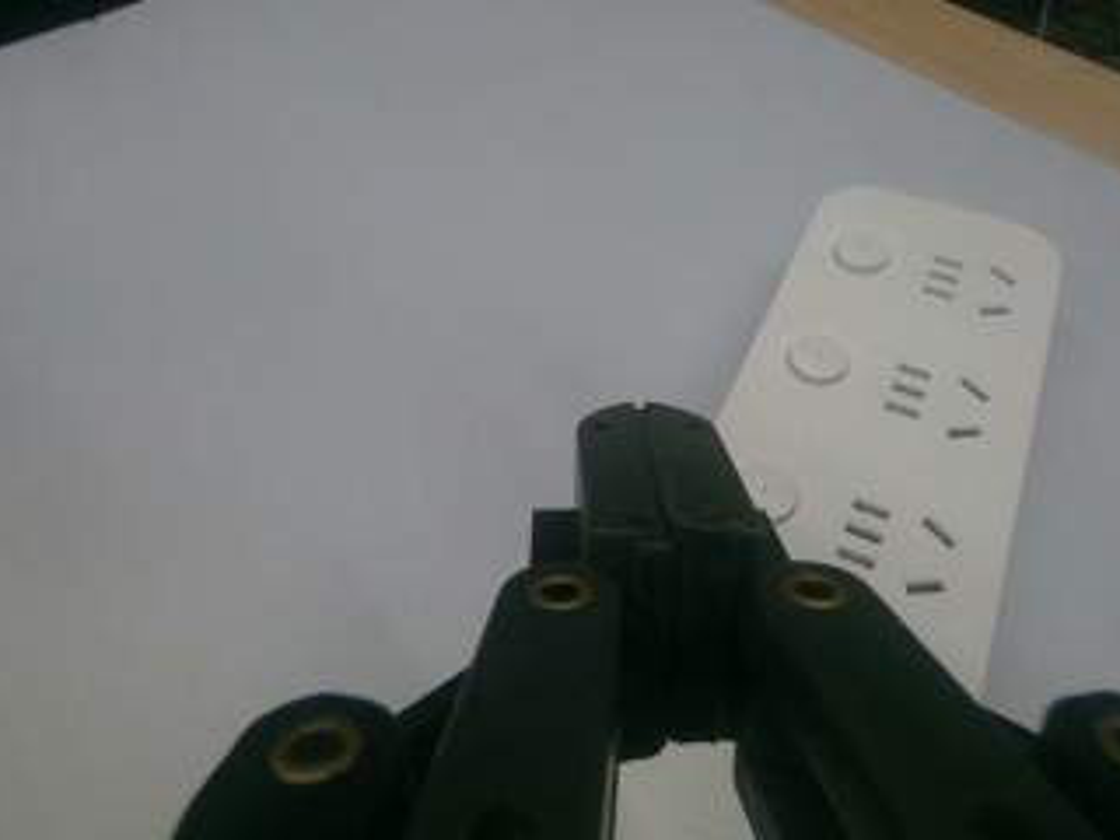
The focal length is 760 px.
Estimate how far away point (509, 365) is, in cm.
23.0
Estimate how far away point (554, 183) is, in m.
0.279
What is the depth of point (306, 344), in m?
0.238
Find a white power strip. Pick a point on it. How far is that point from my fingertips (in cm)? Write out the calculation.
Where the fingertips would meet: pixel (615, 478), depth ≈ 11.2 cm
White power strip: pixel (880, 411), depth ≈ 17.4 cm
Ahead = object depth - fingertip depth = 17.4 - 11.2 = 6.2 cm
Right of the fingertips ≈ 6.6 cm
Down from the fingertips ≈ -1.1 cm
Straight-line distance = sqrt(ahead^2 + right^2 + down^2) = sqrt(6.2^2 + 6.6^2 + (-1.1)^2) = 9.1 cm
